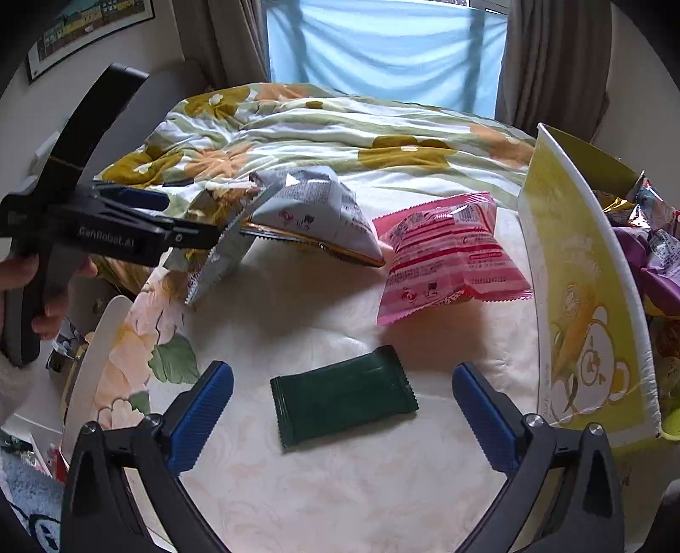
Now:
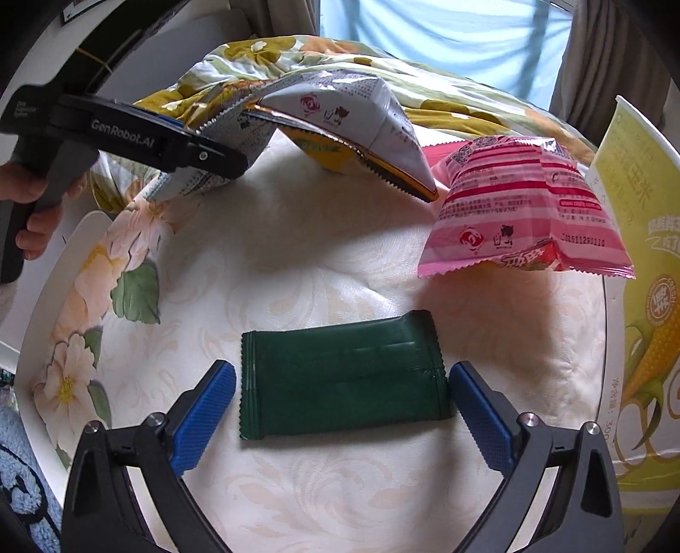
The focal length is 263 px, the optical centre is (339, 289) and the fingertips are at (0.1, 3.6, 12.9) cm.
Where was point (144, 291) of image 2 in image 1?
[182, 359]
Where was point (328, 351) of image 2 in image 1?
[329, 381]
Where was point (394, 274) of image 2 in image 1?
[362, 325]
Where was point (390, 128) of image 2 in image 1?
[344, 222]
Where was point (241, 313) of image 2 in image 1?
[266, 366]
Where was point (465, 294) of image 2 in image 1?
[415, 328]
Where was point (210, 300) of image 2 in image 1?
[240, 360]
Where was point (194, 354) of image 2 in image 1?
[236, 399]
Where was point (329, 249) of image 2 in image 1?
[316, 313]
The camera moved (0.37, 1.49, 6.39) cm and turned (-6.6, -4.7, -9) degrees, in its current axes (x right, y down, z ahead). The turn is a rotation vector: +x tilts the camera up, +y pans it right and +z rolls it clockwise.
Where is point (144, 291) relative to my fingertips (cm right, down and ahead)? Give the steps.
Match in image 1: (182, 359)
Lens distortion: too large to triangulate
Depth ≈ 13.5 cm
Right of the camera ≈ -12.6 cm
Down from the camera ≈ 0.1 cm
From the fingertips = (right, down, depth) - fingertips = (-12.6, 0.1, 13.5) - (0.1, 3.6, 12.9) = (-12.7, -3.5, 0.6) cm
If I closed now, would that point be between the fingertips? no
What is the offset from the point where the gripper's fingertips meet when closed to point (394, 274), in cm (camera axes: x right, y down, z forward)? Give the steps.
Match in image 1: (362, 325)
Lens distortion: small
Without the rotation = (362, 325) rotated by (6.6, 4.7, 9) degrees = (380, 300)
Shift in y = 300 - 274 = 26 px
Pixels from centre = 300 - 289 = 11 px
Depth = (focal length * move down - pixels from centre * move ahead) / shift = (263 * 1.49 - 11 * 6.39) / 26 = (391.87 - 70.29) / 26 = 321.58 / 26 = 12.4 cm
Right of the camera = (x - centre x) * depth / focal length = (394 - 339) * 12.4 / 263 = 2.6 cm
Down from the camera = (y - centre y) * depth / focal length = (274 - 289) * 12.4 / 263 = -0.7 cm
From the fingertips = (right, down, depth) - fingertips = (2.6, -0.7, 12.4) - (0.1, 3.6, 12.9) = (2.5, -4.3, -0.5) cm
If I closed now, would that point be between the fingertips? no
